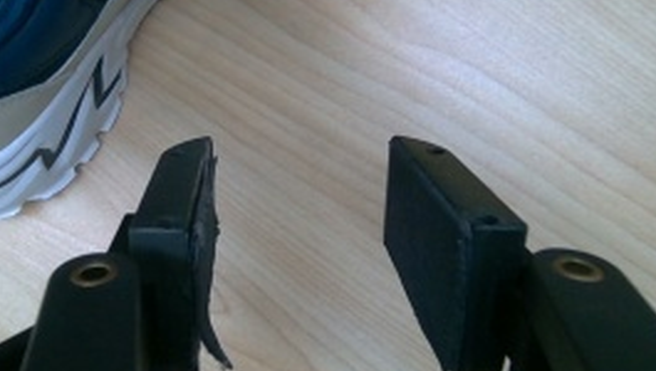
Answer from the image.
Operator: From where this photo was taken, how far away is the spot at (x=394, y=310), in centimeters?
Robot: roughly 20.7 cm
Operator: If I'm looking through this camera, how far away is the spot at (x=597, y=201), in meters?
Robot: roughly 0.218 m
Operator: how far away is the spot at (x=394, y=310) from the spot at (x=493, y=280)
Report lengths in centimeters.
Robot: roughly 13.3 cm
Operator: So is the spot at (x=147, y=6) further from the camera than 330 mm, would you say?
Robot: no
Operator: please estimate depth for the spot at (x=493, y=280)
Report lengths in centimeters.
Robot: roughly 7.9 cm
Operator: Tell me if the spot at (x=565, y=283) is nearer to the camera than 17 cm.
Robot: yes
